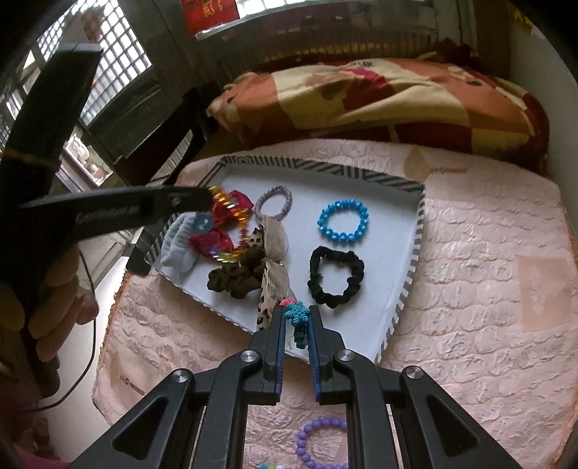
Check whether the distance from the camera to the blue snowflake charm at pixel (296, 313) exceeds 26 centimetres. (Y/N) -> N
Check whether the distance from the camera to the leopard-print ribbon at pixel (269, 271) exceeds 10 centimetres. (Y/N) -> Y
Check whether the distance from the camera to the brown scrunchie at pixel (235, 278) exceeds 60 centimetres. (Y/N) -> N
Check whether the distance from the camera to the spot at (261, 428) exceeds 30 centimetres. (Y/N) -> N
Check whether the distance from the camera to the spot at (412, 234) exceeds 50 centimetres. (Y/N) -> N
